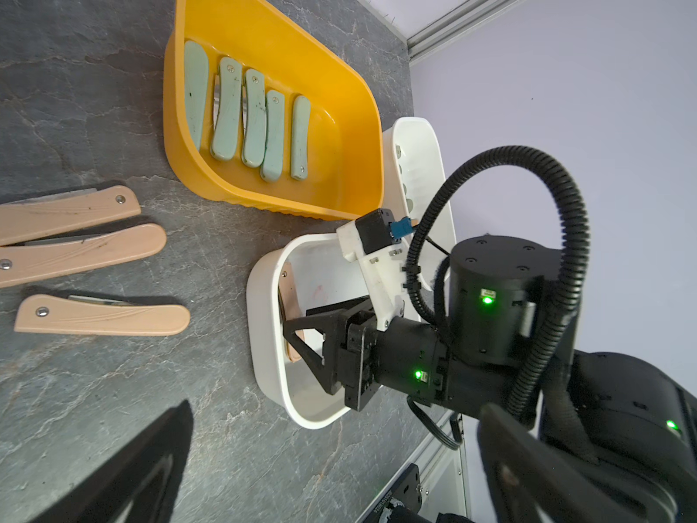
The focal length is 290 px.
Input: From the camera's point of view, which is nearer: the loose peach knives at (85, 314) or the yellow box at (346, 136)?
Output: The closer one is the loose peach knives.
